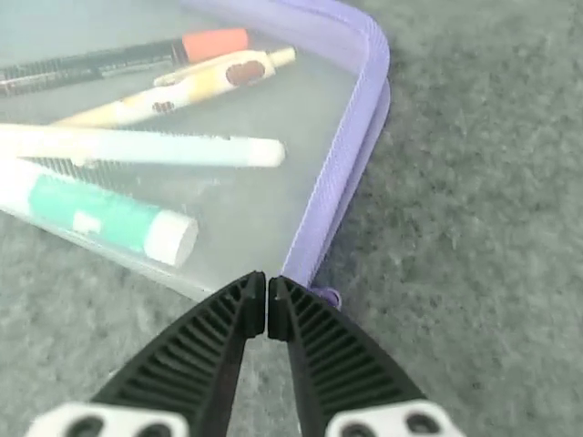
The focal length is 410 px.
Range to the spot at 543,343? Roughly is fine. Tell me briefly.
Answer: Approximately 6 in.
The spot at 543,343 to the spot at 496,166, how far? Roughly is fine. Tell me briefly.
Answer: The distance is about 3 in.
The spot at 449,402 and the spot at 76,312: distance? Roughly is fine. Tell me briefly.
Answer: Straight line: 6 in.
